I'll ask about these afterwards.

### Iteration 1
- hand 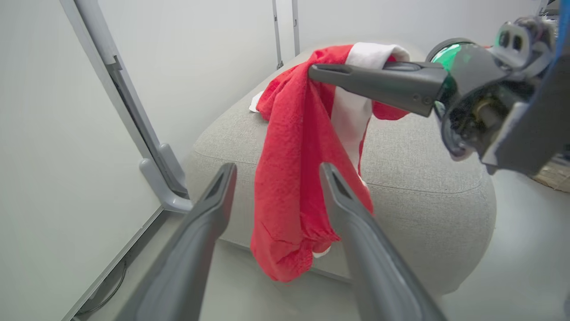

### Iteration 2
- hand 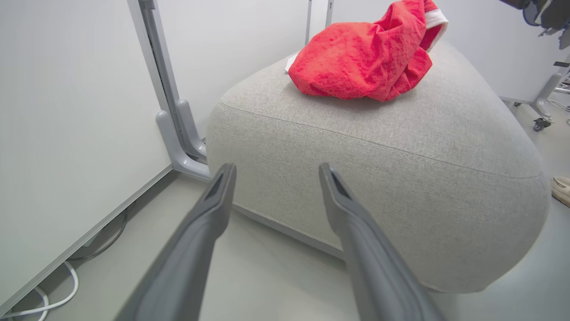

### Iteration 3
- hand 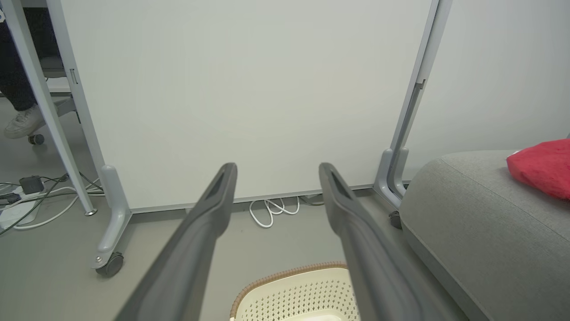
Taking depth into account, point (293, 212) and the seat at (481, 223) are fifty-six centimetres apart.
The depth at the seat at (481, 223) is forty-four centimetres.
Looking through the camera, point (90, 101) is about fifty-four centimetres away.
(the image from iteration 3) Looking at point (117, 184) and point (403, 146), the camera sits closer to point (117, 184).
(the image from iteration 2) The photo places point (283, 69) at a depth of forty-eight centimetres.
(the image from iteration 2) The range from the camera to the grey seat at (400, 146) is twenty-nine centimetres.
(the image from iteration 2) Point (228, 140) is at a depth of forty centimetres.
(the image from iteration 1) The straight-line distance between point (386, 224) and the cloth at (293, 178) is twenty-two centimetres.
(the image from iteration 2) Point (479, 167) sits twenty-six centimetres from the camera.
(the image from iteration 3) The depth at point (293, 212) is eighty-five centimetres.
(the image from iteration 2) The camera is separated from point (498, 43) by one hundred five centimetres.
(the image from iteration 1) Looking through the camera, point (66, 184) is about forty-three centimetres away.
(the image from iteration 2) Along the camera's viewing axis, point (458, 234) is twenty-seven centimetres out.
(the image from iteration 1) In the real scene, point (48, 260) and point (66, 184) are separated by fifteen centimetres, point to point.
